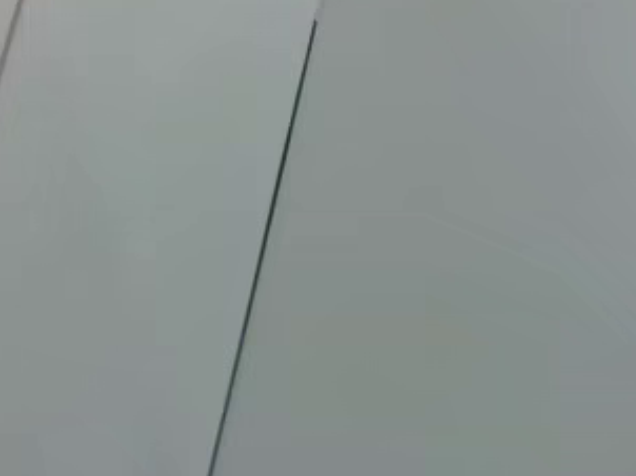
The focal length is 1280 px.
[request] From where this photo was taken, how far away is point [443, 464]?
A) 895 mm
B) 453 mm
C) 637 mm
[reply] A
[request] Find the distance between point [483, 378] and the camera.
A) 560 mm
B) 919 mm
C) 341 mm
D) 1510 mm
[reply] B
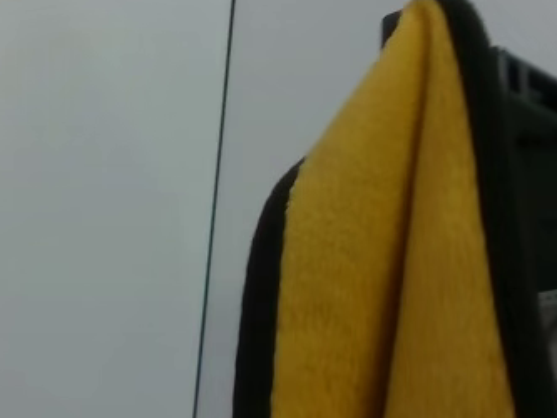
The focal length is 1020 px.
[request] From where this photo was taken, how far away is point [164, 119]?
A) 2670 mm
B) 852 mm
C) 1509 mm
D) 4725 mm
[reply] B
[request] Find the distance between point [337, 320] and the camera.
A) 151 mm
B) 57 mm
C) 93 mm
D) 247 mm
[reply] A
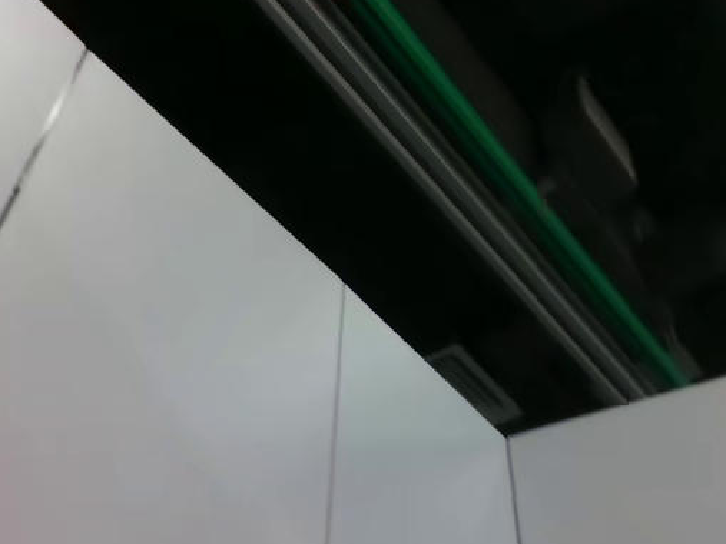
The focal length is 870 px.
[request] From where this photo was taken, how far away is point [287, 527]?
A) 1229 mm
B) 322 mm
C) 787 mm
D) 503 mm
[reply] C
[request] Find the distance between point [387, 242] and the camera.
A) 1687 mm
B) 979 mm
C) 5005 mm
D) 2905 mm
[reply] D
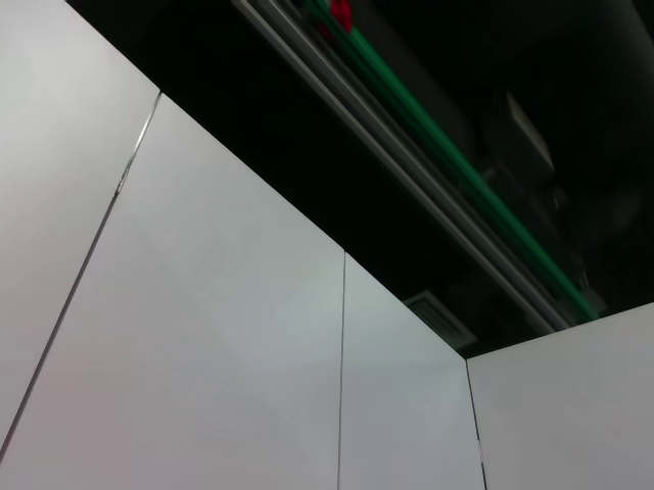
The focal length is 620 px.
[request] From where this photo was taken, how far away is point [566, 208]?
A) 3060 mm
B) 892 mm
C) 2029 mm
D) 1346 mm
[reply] A
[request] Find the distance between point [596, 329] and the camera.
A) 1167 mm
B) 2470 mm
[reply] A
